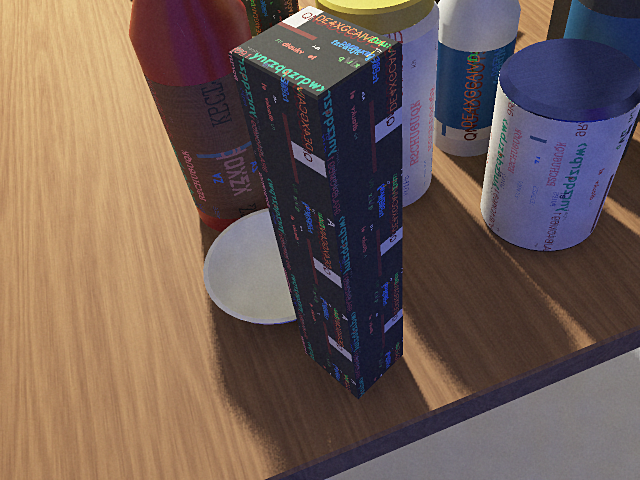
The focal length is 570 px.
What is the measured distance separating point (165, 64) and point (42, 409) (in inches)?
8.22

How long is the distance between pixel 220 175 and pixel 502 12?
202 mm

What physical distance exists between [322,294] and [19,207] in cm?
31.0

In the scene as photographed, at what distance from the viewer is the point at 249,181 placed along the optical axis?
1.228 ft

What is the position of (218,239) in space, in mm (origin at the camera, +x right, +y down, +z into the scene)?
(-66, 0, 373)

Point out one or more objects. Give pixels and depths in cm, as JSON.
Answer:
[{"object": "box", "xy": [332, 182], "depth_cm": 19.2}]

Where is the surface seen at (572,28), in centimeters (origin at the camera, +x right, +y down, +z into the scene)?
(15.6, -13.1, 35.3)

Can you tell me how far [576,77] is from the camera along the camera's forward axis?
0.300m

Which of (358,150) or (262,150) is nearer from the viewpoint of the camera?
(358,150)

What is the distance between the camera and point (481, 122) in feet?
1.336

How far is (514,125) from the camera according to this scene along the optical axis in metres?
0.308

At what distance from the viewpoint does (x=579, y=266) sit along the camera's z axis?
355 millimetres

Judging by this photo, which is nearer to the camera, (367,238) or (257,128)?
(257,128)

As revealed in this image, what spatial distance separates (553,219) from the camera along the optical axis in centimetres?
33.8

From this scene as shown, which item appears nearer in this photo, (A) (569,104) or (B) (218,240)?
(A) (569,104)

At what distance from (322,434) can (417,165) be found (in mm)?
179

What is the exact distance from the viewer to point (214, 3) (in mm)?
297

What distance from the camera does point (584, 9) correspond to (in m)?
0.337
